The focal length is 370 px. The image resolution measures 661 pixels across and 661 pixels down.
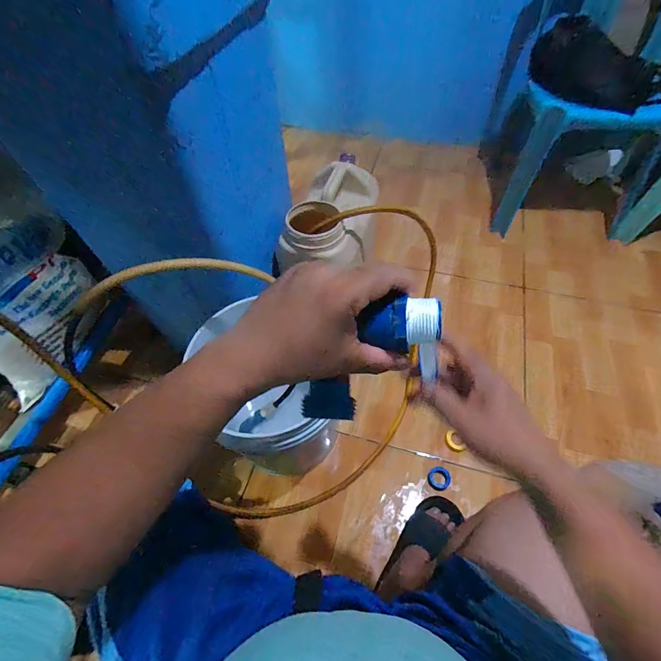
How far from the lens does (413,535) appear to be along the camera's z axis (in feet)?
2.429

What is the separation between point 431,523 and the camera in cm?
74.4

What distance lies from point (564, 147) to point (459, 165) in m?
0.367

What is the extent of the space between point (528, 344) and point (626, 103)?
0.789 m

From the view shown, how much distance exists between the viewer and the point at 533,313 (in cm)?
103.7

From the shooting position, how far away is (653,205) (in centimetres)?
108.9

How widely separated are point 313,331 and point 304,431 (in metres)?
0.403

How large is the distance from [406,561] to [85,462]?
2.025ft

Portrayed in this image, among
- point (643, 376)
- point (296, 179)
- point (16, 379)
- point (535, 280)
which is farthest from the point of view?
point (296, 179)

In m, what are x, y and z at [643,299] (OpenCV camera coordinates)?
(0.947, -0.093, 1.112)

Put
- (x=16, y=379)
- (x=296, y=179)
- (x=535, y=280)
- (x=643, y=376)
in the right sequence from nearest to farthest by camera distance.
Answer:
(x=16, y=379), (x=643, y=376), (x=535, y=280), (x=296, y=179)

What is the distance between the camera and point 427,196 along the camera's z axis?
1.351 meters

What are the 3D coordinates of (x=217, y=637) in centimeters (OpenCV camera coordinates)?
(-11.8, 32.1, 38.4)

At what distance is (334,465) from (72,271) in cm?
68.8

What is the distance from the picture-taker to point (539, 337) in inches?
39.11

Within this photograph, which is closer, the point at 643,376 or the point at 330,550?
the point at 330,550

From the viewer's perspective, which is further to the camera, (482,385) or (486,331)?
(486,331)

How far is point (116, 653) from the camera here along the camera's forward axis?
1.181 ft

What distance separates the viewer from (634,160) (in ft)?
4.077

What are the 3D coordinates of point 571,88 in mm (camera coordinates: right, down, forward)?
(747, -750, 1141)

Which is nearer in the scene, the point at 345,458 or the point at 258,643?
the point at 258,643

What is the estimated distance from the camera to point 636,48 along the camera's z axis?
1072 millimetres

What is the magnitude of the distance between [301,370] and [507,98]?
1.554 meters
